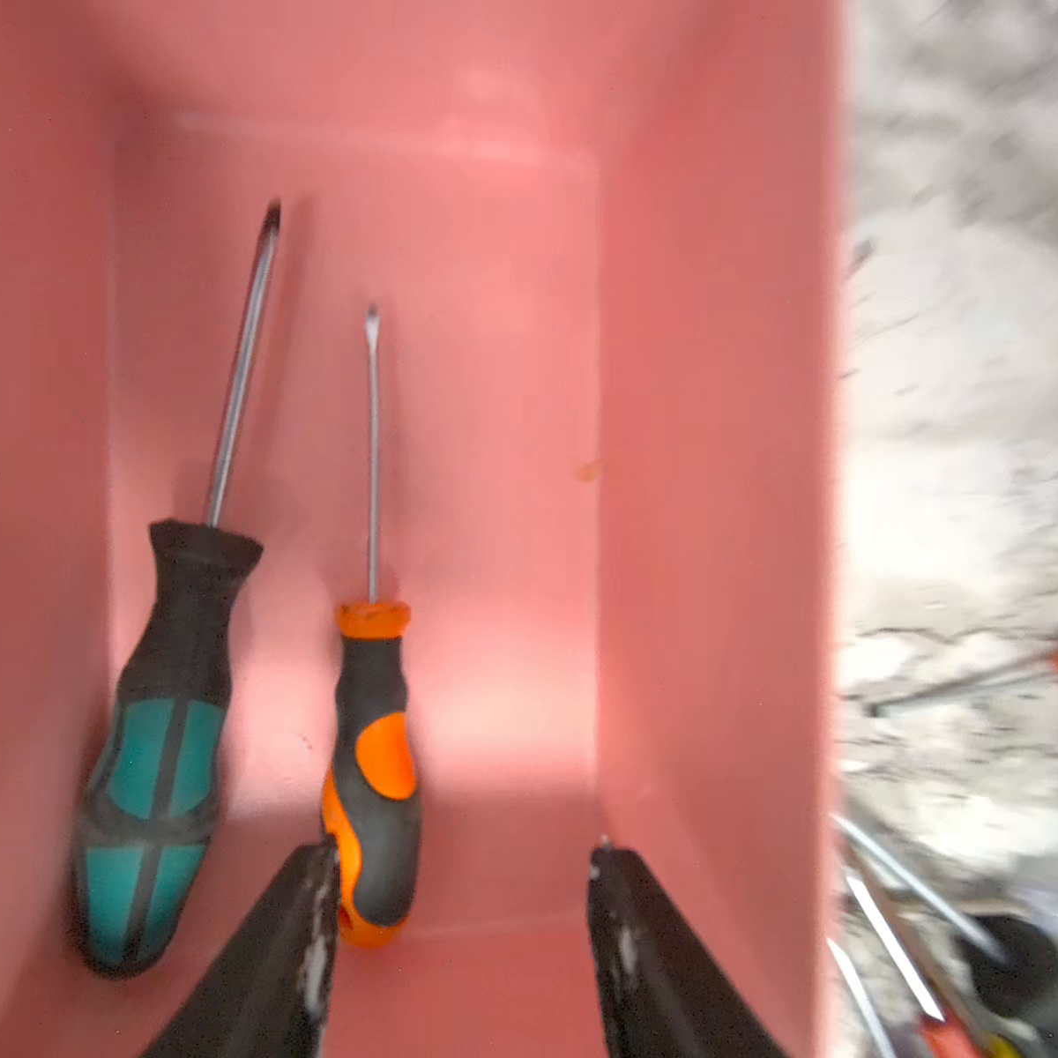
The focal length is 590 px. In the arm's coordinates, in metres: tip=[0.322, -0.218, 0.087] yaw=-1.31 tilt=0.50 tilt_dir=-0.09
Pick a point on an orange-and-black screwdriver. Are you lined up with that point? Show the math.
Orange-and-black screwdriver: pixel (376, 787)
Going straight down, the gripper lands at: (413, 730)
Gap right in the image ~ -0.011 m
Gap up in the image ~ -0.005 m
Image right, in the arm's axes = (cos(yaw), sin(yaw)) = (cos(-1.31), sin(-1.31)) = (0.258, -0.966)
Image up, in the arm's axes = (-sin(yaw), cos(yaw)) = (0.966, 0.258)
Move = gap right * image right + gap up * image up = -0.011 * (0.258, -0.966) + (-0.005) * (0.966, 0.258) = (-0.008, 0.009) m
New position = tip + move = (0.322, -0.218) + (-0.008, 0.009) = (0.314, -0.209) m
Distance to move = sqrt((-0.008)**2 + 0.009**2) = 0.012 m
Lined up (within 0.02 m)? 0.012 < 0.02, so yes
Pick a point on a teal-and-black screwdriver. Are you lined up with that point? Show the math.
Teal-and-black screwdriver: pixel (156, 779)
Going straight down, the gripper lands at: (413, 730)
Gap right in the image ~ -0.060 m
Gap up in the image ~ 0.001 m
Image right, in the arm's axes = (cos(yaw), sin(yaw)) = (cos(-1.31), sin(-1.31)) = (0.258, -0.966)
Image up, in the arm's axes = (-sin(yaw), cos(yaw)) = (0.966, 0.258)
Move = gap right * image right + gap up * image up = -0.060 * (0.258, -0.966) + 0.001 * (0.966, 0.258) = (-0.015, 0.058) m
New position = tip + move = (0.322, -0.218) + (-0.015, 0.058) = (0.307, -0.160) m
Distance to move = sqrt((-0.015)**2 + 0.058**2) = 0.060 m
Lined up (within 0.02 m)? 0.060 >= 0.02, so no
